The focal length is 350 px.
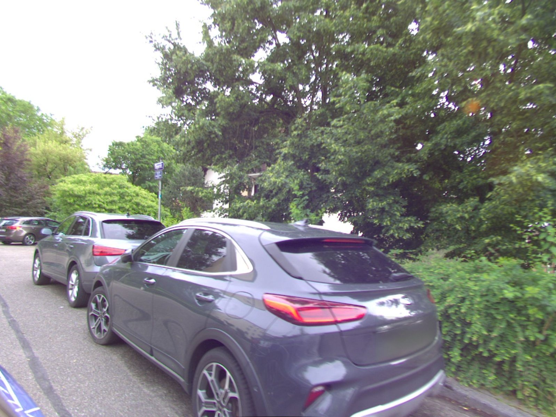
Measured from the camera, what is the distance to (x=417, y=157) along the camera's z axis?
6610 millimetres

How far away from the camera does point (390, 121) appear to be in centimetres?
557

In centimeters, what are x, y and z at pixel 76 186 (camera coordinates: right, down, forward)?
(-1160, -123, 2005)

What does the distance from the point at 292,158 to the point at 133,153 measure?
3332 centimetres

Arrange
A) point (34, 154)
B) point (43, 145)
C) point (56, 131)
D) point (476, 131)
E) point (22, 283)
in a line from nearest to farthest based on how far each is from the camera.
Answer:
point (476, 131) < point (22, 283) < point (34, 154) < point (43, 145) < point (56, 131)

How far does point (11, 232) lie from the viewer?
18092mm

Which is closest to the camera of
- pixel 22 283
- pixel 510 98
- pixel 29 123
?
pixel 510 98

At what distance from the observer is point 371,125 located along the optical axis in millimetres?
5829

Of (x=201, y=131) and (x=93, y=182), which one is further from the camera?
(x=93, y=182)

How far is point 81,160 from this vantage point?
35148mm

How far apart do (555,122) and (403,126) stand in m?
2.57

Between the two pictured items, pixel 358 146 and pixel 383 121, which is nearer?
pixel 383 121

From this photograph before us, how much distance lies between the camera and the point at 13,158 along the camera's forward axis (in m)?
29.4

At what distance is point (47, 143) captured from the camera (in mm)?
35861

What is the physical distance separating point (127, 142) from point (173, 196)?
1690 centimetres

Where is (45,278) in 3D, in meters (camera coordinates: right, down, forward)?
(-4.98, 1.46, 7.45)

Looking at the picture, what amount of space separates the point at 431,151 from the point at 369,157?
1043 millimetres

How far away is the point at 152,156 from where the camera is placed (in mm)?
38009

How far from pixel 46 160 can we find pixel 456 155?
3689 centimetres

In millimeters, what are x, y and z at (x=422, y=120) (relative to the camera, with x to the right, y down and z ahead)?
(2725, -1625, 6539)

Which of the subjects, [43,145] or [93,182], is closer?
[93,182]

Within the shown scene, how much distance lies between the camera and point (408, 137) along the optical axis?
707 cm

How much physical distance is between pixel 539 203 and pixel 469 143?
157 cm
